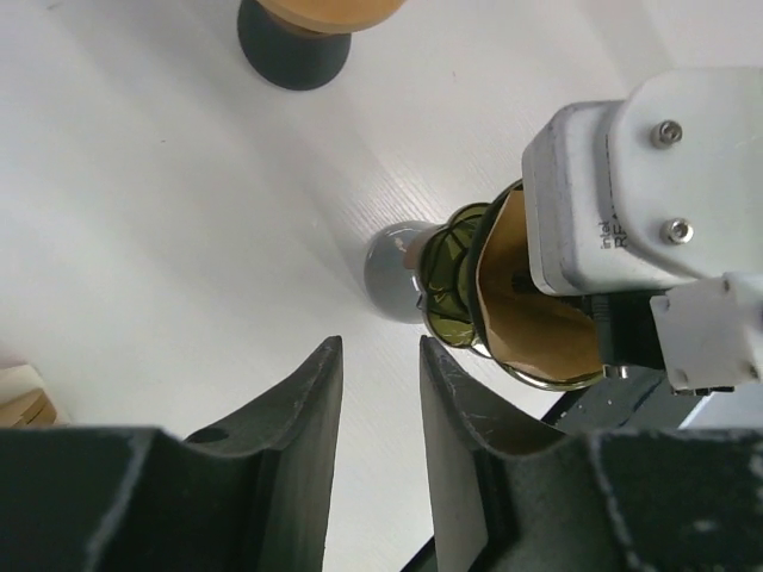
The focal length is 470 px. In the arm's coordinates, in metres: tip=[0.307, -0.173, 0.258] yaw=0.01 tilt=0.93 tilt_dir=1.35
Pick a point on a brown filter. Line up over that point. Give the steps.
Brown filter: at (539, 336)
Going straight down, the gripper lands at: (296, 312)
Gap right in the image ≈ 0.094 m
Gap up in the image ≈ -0.005 m
Image right, in the arm's axes = (cos(yaw), sin(yaw)) = (cos(0.01), sin(0.01)) = (1.000, 0.010)
Image up, in the arm's axes = (-sin(yaw), cos(yaw)) = (-0.010, 1.000)
Move = gap right × image right + gap up × image up = 0.094 × (1.000, 0.010) + (-0.005) × (-0.010, 1.000) = (0.094, -0.004) m
New position = tip + move = (0.307, -0.173) + (0.094, -0.004) = (0.401, -0.177) m
Distance to move = √(0.094² + (-0.004)²) = 0.094 m
Lined up already (within 0.02 m)? 0.094 ≥ 0.02, so no
